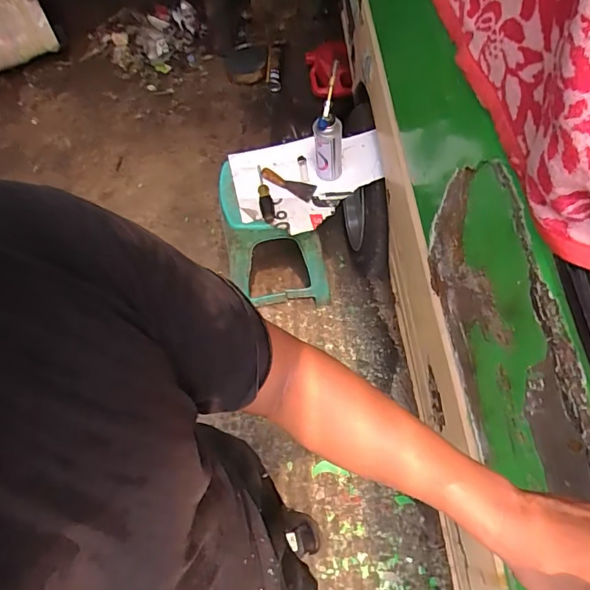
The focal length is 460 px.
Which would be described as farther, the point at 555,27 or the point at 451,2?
the point at 451,2

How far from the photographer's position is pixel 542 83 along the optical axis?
492mm

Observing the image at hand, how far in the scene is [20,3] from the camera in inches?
70.84

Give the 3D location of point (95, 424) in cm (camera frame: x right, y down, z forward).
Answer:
(-9.3, 6.0, 21.4)

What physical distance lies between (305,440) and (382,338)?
3.550ft

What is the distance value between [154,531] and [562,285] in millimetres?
477

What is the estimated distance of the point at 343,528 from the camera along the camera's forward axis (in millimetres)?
1248

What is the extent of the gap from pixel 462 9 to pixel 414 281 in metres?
0.535

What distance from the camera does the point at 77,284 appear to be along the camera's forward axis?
226 mm

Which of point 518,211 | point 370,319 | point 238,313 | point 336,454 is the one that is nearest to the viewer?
point 238,313

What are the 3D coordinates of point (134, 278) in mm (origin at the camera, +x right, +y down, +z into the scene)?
(-89, -9, 255)

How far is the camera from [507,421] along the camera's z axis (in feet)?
2.041

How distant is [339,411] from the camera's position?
15.54 inches

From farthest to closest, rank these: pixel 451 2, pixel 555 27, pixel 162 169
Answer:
pixel 162 169
pixel 451 2
pixel 555 27

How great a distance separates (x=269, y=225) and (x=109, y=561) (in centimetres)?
95.1

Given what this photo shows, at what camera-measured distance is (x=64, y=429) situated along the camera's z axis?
202 millimetres

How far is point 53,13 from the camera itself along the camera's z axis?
6.462ft

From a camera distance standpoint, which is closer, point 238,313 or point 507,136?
point 238,313

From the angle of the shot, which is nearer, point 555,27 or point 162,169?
point 555,27

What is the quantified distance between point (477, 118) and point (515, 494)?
3.263ft

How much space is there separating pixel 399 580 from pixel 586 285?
105.3cm

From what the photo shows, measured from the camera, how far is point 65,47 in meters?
2.057

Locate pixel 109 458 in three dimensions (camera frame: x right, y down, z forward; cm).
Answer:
(-8.6, 7.6, 21.5)
